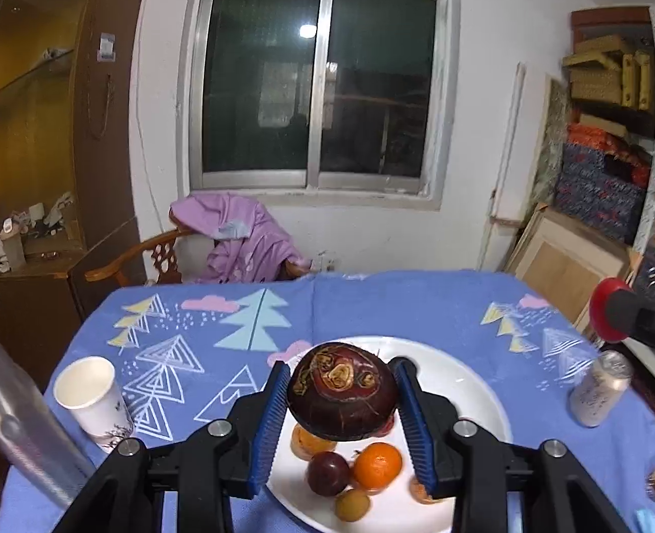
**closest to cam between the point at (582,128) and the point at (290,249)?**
The point at (290,249).

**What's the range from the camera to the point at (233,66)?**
Approx. 114.6 cm.

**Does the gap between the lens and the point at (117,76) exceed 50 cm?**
Yep.

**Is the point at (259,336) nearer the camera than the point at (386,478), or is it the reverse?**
The point at (386,478).

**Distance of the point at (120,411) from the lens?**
Approx. 23.0 cm.

